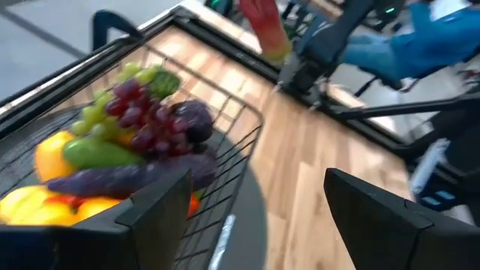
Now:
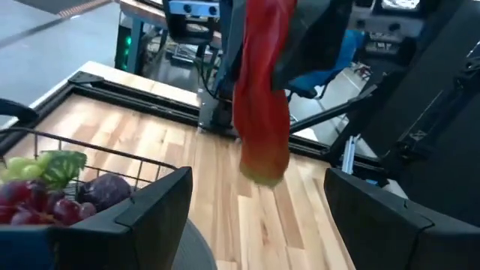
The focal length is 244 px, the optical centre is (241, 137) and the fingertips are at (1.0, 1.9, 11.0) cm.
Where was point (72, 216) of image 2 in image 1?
[168, 124]
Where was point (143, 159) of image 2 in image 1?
[232, 95]
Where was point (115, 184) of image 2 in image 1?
[202, 111]
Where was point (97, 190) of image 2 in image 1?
[187, 111]
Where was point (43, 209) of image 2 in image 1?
[147, 113]
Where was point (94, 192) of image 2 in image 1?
[184, 112]
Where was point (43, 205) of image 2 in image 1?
[147, 110]
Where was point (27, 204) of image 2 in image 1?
[137, 103]
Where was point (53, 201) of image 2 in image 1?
[154, 108]
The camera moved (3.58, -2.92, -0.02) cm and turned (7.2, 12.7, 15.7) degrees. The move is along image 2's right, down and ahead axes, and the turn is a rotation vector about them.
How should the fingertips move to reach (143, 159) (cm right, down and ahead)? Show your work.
In image 1: (232, 95)
Lens distortion: small
With the camera's turn undone = (232, 95) rotated by (-7.2, -12.7, -15.7) degrees = (170, 136)
Disparity in x = 170 − 143 = 27 px
Pixels from centre = 170 − 241 = -71 px
Depth = (focal length × move right − pixels from centre × move ahead) / disparity = (244 × 3.58 − (-71) × (-0.02)) / 27 = (873.52 − 1.42) / 27 = 872.1 / 27 = 32.3 cm
Right of the camera ≈ -13.1 cm
Down from the camera ≈ 3.0 cm
Offset = (right, down, depth) − fingertips = (-13.1, 3.0, 32.3) − (1.0, 1.9, 11.0) = (-14.1, 1.1, 21.3) cm
Between the fingers? no
